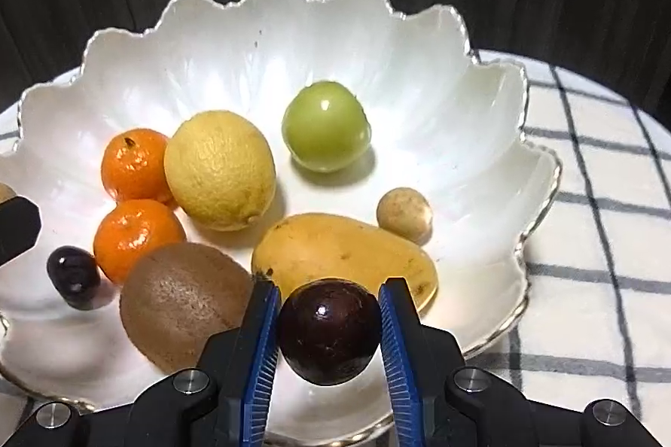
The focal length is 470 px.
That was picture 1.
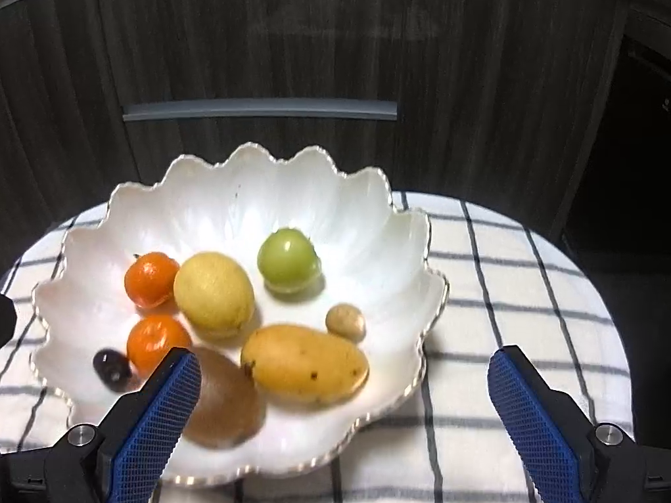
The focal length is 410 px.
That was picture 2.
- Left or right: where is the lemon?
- left
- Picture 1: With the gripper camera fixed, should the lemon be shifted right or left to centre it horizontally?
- right
